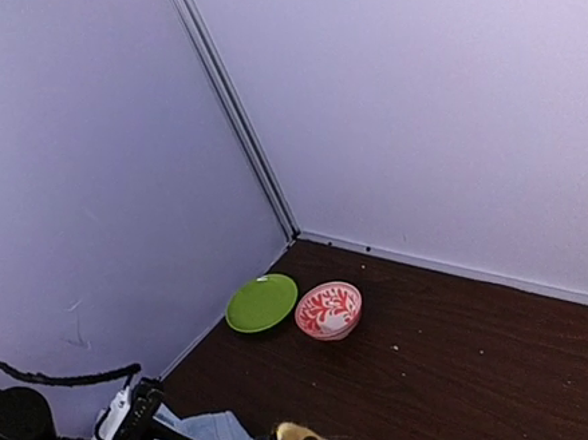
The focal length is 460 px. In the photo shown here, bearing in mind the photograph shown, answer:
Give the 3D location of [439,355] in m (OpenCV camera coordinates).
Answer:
(0.223, 0.206, 0.649)

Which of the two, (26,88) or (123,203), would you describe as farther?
(123,203)

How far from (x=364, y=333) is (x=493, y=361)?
22.3cm

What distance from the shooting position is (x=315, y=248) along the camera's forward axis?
3.203 ft

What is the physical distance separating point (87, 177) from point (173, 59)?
274mm

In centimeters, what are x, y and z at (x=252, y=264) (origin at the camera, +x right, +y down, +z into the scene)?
(-9.4, 10.0, 102.2)

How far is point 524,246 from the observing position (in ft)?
2.167

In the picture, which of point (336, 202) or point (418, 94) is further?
point (336, 202)

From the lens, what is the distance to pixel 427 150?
679 mm

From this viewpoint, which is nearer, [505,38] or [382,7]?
[505,38]

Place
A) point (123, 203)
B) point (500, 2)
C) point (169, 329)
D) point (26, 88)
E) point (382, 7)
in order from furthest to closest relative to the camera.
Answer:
point (169, 329), point (123, 203), point (26, 88), point (382, 7), point (500, 2)

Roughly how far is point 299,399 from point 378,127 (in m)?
0.450

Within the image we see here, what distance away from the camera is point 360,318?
2.527ft

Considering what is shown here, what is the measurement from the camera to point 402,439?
56.2 cm

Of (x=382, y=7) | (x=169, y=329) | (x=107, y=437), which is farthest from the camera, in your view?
(x=169, y=329)

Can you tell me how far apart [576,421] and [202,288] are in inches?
28.84

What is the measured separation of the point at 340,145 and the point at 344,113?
0.238 ft

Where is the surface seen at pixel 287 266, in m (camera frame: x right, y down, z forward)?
(-0.014, 0.099, 0.959)

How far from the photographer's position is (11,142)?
23.88 inches

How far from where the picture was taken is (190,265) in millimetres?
901

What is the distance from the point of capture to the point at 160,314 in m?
0.862

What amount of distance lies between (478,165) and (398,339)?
301 millimetres

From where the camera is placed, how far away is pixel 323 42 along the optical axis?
673mm
